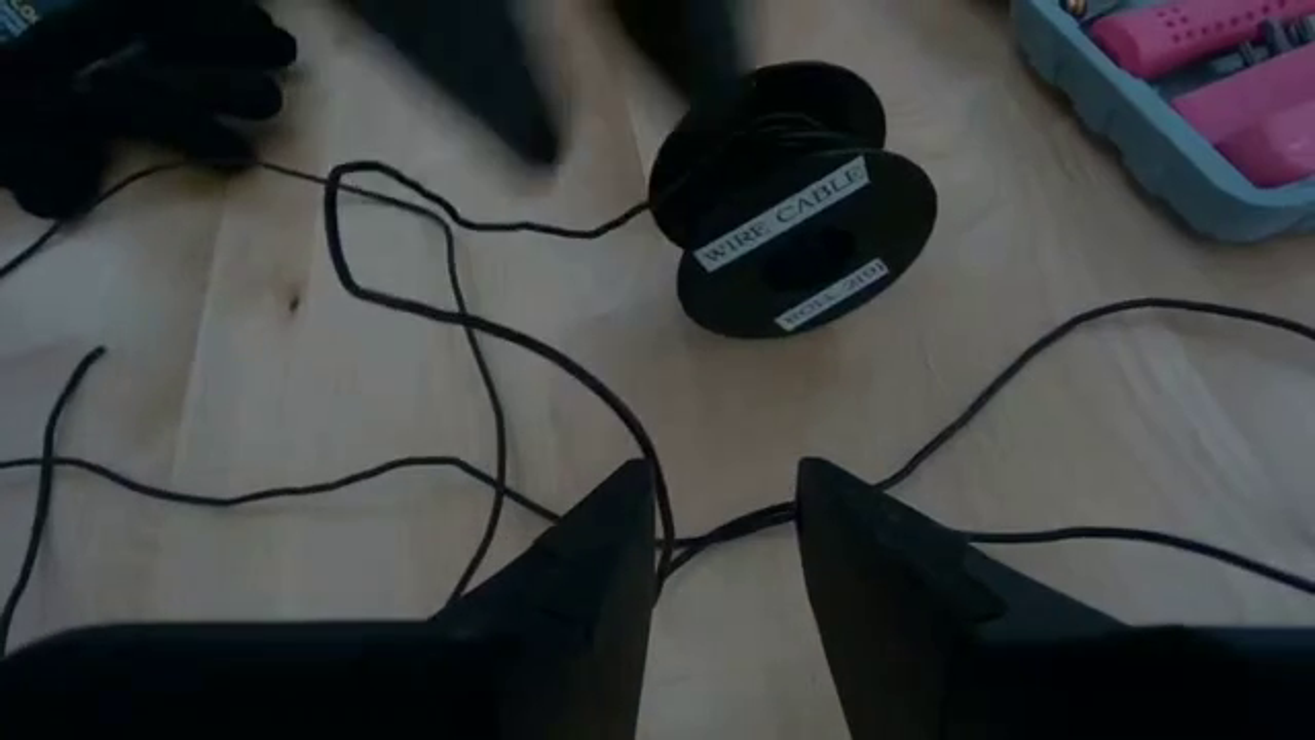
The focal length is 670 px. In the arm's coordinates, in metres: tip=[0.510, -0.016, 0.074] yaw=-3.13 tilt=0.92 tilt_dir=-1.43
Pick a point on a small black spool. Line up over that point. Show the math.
Small black spool: pixel (796, 208)
Spot straight below the gripper: (752, 591)
Error right in the image ≈ 0.018 m
Error up in the image ≈ 0.071 m
Image right, in the arm's axes = (cos(yaw), sin(yaw)) = (cos(-3.13), sin(-3.13)) = (-1.000, -0.012)
Image up, in the arm's axes = (-sin(yaw), cos(yaw)) = (0.012, -1.000)
Move = error right × image right + error up × image up = 0.018 × (-1.000, -0.012) + 0.071 × (0.012, -1.000) = (-0.017, -0.071) m
New position = tip + move = (0.510, -0.016) + (-0.017, -0.071) = (0.493, -0.087) m
Length of the move = √((-0.017)² + (-0.071)²) = 0.073 m
Already lined up (within 0.02 m)? 0.073 ≥ 0.02, so no
